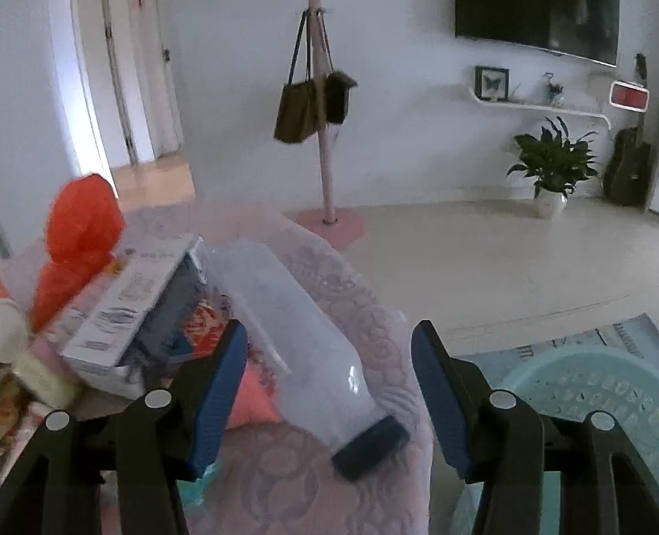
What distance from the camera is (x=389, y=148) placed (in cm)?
171.0

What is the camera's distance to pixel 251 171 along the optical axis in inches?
69.20

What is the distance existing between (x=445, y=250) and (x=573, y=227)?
0.827 metres

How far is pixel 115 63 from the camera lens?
2.391m

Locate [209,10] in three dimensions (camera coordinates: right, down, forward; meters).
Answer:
(-0.557, -1.161, 1.266)

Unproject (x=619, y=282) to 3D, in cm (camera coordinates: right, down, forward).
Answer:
(132.7, 9.8, 125.8)

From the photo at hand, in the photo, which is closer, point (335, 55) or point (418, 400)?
point (418, 400)

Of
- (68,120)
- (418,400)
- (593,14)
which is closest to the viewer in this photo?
(418,400)

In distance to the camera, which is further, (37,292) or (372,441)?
(37,292)

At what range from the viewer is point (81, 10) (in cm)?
187.6

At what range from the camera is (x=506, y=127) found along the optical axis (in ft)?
5.371

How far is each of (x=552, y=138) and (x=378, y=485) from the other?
1969mm

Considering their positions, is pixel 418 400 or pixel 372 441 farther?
pixel 418 400

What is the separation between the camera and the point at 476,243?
1.571 meters

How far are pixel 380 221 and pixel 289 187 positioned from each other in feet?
1.619

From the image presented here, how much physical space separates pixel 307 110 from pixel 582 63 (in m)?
1.593

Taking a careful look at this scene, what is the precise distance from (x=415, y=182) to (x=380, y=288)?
738 millimetres

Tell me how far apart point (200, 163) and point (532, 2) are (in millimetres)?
1904

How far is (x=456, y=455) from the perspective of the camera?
72 mm

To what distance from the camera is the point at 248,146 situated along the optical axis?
1.680m

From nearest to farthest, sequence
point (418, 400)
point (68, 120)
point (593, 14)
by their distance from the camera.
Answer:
point (418, 400), point (593, 14), point (68, 120)

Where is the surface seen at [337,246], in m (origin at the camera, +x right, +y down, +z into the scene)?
(0.034, -0.092, 1.598)

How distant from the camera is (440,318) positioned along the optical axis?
1.236 m
